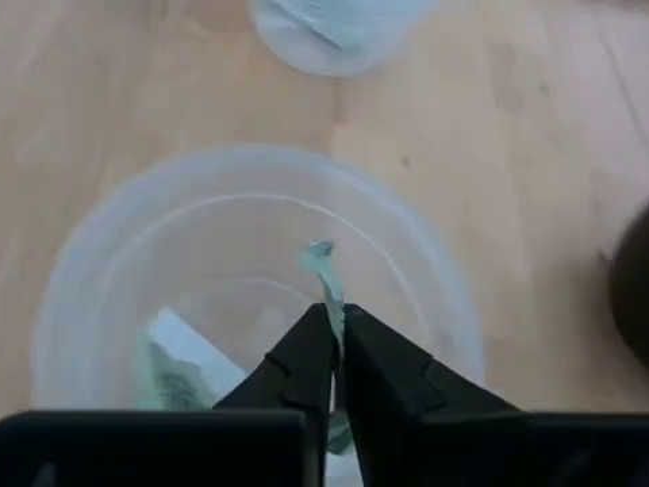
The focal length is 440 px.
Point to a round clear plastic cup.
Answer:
(260,292)

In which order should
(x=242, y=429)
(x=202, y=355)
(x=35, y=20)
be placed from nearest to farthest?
(x=242, y=429), (x=202, y=355), (x=35, y=20)

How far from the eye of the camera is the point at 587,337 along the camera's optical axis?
19.0 cm

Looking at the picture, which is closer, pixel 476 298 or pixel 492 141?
pixel 476 298

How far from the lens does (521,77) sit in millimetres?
267

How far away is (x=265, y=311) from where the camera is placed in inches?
6.18

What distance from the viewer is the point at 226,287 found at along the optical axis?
15.5 centimetres

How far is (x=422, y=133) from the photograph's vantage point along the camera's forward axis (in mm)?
225

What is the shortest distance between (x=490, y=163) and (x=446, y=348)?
13.8cm

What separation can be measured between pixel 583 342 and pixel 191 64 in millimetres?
216

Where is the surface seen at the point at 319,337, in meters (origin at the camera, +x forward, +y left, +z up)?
(0.084, 0.001, -0.018)

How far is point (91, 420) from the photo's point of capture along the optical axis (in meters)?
0.033

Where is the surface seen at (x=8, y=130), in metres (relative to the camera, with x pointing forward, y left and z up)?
(0.169, 0.130, 0.046)

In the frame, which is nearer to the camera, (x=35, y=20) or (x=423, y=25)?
(x=35, y=20)

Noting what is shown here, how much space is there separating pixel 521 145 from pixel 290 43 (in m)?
0.134

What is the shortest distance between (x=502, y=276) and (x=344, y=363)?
122mm

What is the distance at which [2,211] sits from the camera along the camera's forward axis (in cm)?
15.2

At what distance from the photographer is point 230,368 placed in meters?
0.145
